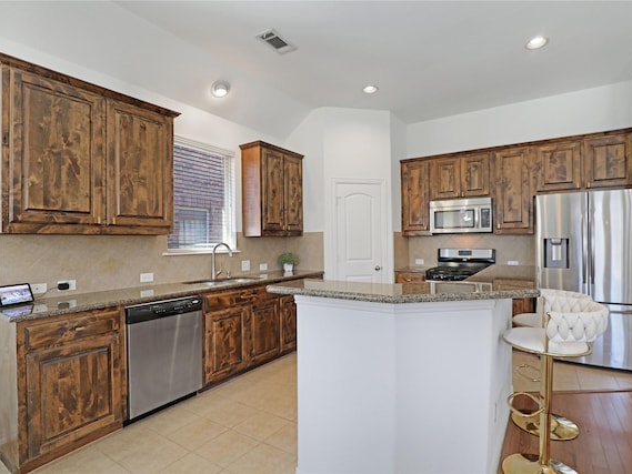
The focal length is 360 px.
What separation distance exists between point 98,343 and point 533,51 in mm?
4566

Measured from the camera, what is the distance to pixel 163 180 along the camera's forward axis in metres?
3.26

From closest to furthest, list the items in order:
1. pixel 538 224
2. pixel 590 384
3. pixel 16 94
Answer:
1. pixel 16 94
2. pixel 590 384
3. pixel 538 224

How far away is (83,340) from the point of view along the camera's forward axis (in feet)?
7.82

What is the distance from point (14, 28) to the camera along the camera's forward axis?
2.55 metres

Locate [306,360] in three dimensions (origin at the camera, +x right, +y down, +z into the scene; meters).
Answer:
(-0.06, 0.69, 1.99)

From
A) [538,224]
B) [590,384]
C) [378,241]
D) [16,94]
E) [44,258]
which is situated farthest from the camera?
[378,241]

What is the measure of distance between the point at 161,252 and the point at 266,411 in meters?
1.85

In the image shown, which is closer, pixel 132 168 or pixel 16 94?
pixel 16 94

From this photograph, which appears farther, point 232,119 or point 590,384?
point 232,119

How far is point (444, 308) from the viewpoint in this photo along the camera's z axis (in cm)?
178

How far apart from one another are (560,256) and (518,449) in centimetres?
244

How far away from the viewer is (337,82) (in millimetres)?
4190

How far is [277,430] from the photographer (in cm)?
260

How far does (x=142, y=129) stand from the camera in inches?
122

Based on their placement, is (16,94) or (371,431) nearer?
(371,431)

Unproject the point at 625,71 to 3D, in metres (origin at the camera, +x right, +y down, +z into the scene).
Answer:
(3.42, -1.83, 3.92)

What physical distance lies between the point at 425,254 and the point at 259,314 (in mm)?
2950

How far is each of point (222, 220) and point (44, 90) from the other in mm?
2227

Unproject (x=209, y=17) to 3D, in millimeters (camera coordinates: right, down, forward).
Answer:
(-869, -1793, 2912)

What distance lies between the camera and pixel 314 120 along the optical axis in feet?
16.6

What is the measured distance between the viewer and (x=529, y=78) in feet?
13.4

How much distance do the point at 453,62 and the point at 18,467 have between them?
4.78m
